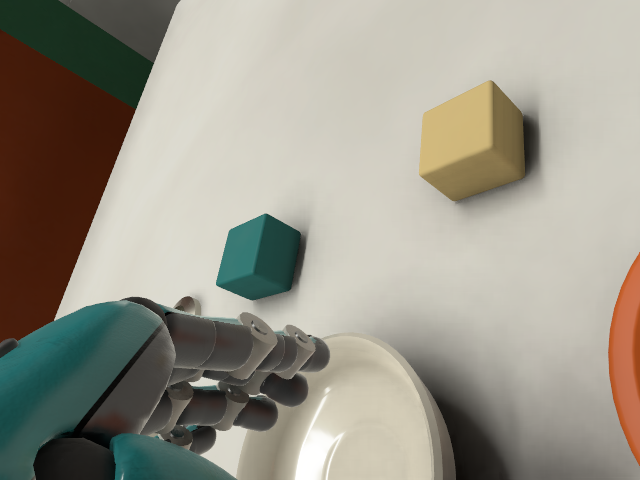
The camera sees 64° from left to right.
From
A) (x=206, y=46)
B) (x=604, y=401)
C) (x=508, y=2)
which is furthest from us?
(x=206, y=46)

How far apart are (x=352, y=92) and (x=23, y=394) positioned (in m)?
0.301

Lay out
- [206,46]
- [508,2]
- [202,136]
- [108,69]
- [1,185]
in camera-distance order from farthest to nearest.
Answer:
[108,69]
[1,185]
[206,46]
[202,136]
[508,2]

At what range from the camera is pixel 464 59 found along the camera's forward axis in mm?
261

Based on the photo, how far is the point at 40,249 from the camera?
1.020 metres

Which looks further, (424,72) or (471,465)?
(424,72)

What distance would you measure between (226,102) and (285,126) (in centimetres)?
14.2

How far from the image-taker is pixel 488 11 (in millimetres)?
263

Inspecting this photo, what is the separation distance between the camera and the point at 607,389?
0.497 feet

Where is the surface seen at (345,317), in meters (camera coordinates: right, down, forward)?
(0.012, 0.037, 0.247)

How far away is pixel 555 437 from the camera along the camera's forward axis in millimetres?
156

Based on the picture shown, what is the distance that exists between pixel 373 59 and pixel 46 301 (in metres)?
0.913

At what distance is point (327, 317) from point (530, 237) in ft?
0.351

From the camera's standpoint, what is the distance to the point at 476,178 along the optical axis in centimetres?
20.7

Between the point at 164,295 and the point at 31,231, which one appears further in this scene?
the point at 31,231

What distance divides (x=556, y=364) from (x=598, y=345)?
0.014 meters

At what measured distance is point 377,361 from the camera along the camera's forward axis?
0.193 metres

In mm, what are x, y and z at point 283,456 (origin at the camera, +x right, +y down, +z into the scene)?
(-15, 91, 217)

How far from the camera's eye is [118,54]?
2.394 m

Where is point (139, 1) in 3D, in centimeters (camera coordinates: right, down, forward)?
(-113.4, -149.8, 324.3)

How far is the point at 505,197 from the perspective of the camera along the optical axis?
0.679 feet

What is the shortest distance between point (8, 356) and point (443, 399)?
0.158 m
